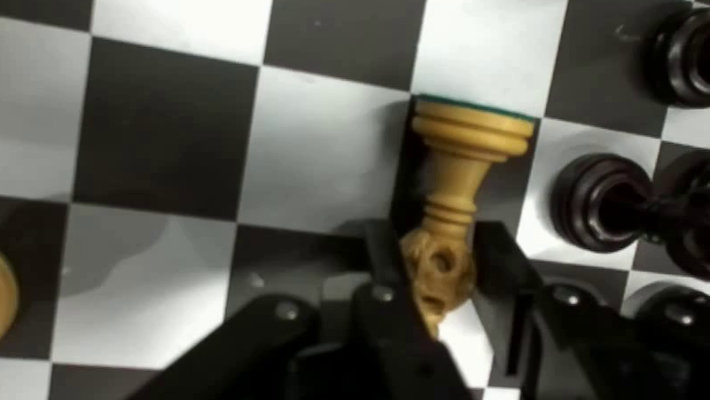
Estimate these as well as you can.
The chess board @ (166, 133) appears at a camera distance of 15.3 centimetres.
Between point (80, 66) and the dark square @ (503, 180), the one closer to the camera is point (80, 66).
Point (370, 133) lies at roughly 16.9 centimetres from the camera.
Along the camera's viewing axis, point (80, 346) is 15.6 centimetres out.
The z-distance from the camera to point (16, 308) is 14.5 centimetres.
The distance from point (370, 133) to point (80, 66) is 7.2 centimetres.
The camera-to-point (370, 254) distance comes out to 14.8 centimetres.
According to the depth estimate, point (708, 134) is 19.9 centimetres from the camera.
